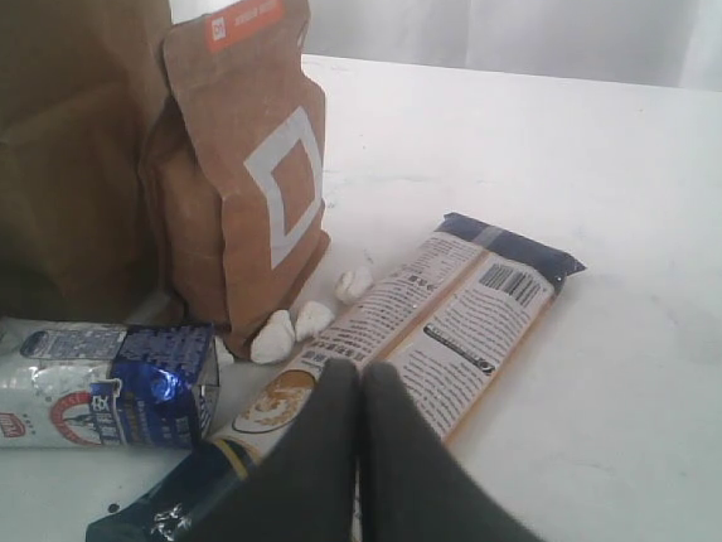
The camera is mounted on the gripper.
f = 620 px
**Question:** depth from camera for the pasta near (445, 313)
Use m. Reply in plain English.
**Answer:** I'd estimate 0.352 m.

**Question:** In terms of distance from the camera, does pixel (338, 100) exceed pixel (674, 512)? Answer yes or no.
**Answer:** Yes

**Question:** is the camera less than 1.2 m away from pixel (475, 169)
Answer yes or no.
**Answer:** Yes

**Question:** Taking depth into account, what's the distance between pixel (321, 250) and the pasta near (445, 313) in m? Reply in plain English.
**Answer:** Best guess: 0.115 m.

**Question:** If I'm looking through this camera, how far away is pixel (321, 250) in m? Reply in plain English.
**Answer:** It's about 0.430 m away.

